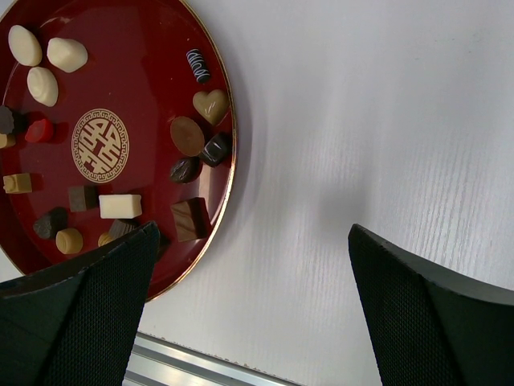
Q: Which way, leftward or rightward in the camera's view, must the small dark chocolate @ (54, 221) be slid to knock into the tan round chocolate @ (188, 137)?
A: rightward
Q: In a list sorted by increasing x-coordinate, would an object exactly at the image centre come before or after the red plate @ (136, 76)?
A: after
